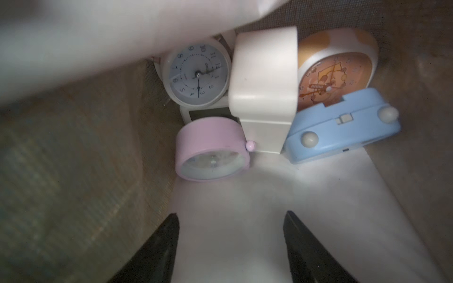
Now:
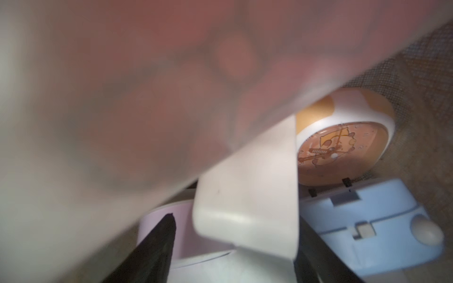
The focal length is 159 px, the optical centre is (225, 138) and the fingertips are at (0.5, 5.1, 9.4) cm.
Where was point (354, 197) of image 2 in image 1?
[341, 99]
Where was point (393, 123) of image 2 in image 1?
[376, 55]
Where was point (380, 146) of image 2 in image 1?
[366, 79]
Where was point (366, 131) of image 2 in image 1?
[355, 67]
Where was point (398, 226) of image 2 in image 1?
[369, 113]
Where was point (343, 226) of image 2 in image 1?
[330, 118]
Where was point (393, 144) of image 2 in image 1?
[377, 78]
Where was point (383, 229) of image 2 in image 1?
[359, 116]
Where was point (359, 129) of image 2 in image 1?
[350, 64]
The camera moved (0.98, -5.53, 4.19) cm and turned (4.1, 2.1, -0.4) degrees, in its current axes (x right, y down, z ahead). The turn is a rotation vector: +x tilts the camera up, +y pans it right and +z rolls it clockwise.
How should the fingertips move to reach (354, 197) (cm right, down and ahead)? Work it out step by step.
Same point in image 1: (341, 99)
Lens distortion: small, but non-square pixels can throw off triangulation
Depth by eye ≈ 9.9 cm
Right of the camera ≈ 8.1 cm
Down from the camera ≈ 3.4 cm
Offset = (right, down, depth) − fingertips = (8.1, 3.4, 9.9) − (0.5, 5.1, 9.4) = (7.6, -1.7, 0.5) cm
Would closing now pinch that exact spot? no
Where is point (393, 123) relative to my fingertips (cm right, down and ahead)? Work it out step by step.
Same point in image 1: (376, 55)
Lens distortion: small, but non-square pixels can throw off triangulation
Depth by eye ≈ 13.1 cm
Right of the camera = (x − centre x) × depth / focal length = (393 − 225) × 13.1 / 159 = 13.8 cm
Down from the camera = (y − centre y) × depth / focal length = (123 − 138) × 13.1 / 159 = -1.2 cm
Offset = (right, down, depth) − fingertips = (13.8, -1.2, 13.1) − (0.5, 5.1, 9.4) = (13.3, -6.3, 3.7) cm
Would closing now pinch that exact spot? no
